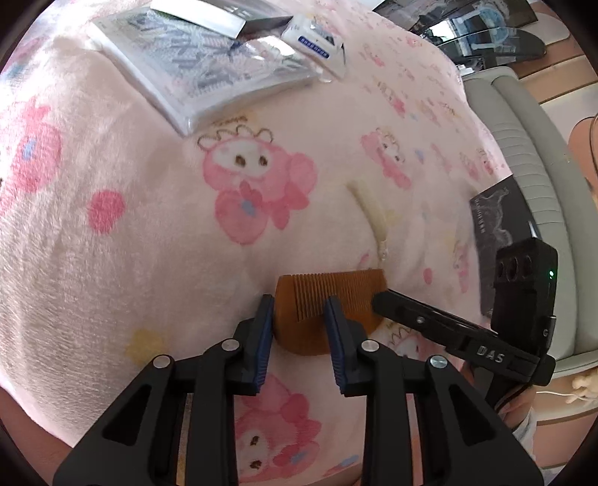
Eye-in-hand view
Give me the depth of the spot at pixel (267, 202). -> Maybe 0.128 m.
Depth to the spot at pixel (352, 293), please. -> Estimated at 0.142 m.
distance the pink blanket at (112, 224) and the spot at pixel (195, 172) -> Best guess: 0.050 m.
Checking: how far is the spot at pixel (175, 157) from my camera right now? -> It's 0.098 m away.
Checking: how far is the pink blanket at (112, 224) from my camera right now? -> 0.070 m, roughly.
